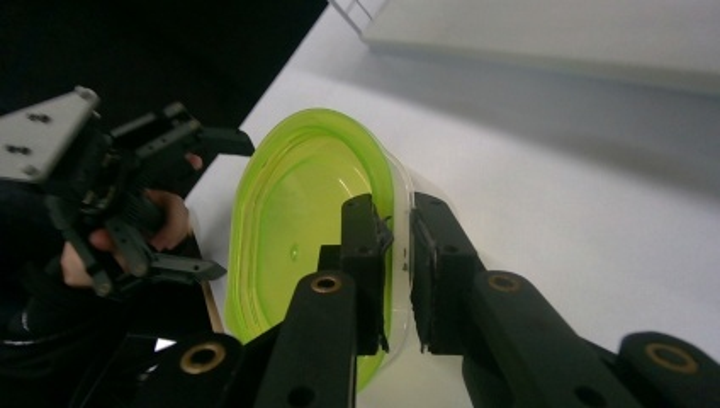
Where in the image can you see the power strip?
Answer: I don't see any power strip in this image.
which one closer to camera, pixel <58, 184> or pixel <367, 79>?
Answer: Pixel <58, 184>
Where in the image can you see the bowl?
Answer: <298, 230>
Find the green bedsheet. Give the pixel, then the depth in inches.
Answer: I can't find the green bedsheet in this picture.
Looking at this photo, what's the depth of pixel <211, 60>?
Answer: 42.2 inches
